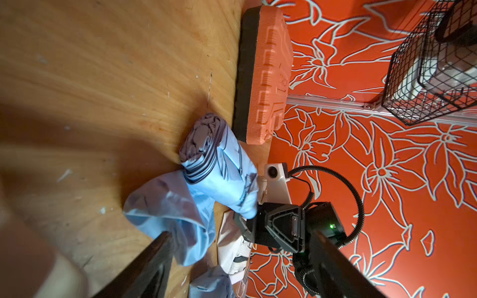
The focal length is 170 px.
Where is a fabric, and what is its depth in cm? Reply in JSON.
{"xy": [212, 284], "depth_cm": 23.1}
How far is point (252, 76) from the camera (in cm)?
24.9
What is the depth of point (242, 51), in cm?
25.0
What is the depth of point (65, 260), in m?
0.092
